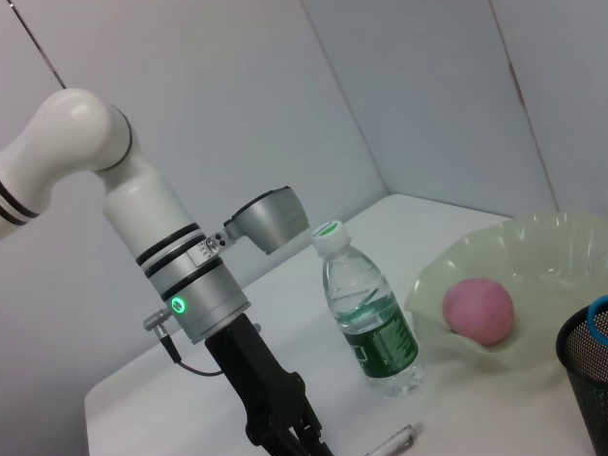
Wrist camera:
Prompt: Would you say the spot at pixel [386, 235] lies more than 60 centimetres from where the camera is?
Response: Yep

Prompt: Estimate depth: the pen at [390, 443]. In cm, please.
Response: Approximately 49.9 centimetres

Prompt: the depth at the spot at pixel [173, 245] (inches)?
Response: Approximately 17.6 inches

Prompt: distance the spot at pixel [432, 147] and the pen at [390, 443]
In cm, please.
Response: Approximately 45.4 centimetres

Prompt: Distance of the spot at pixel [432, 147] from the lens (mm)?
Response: Approximately 825 millimetres

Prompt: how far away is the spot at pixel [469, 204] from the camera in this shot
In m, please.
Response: Approximately 0.825 metres

